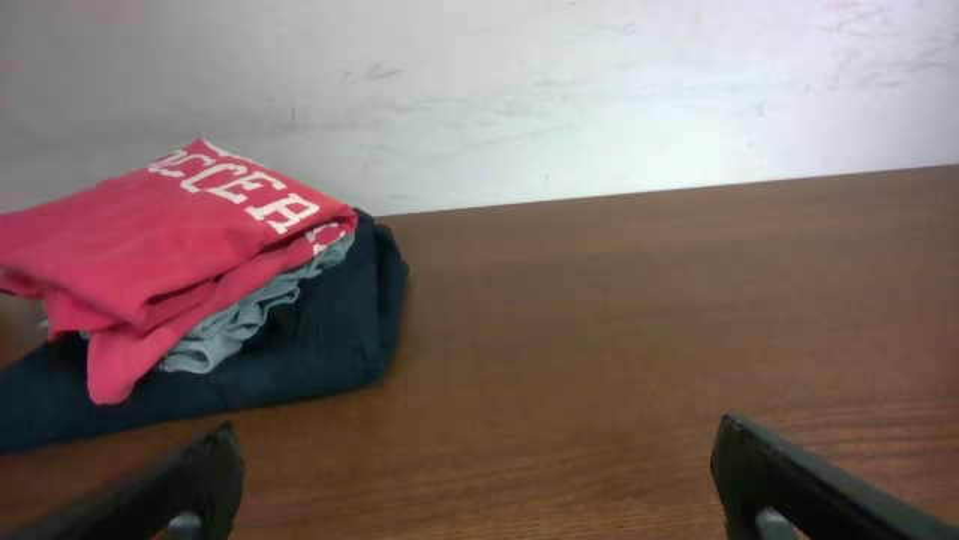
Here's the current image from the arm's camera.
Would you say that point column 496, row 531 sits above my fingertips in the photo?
no
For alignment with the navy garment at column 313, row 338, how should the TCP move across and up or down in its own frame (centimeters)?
left 11.9 / down 12.3
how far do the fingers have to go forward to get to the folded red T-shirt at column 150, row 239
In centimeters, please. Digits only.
21.5
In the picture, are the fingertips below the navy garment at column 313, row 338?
yes
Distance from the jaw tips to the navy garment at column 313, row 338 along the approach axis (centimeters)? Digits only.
21.8
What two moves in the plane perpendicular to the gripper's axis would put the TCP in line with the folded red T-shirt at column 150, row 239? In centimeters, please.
left 21.1 / down 4.5
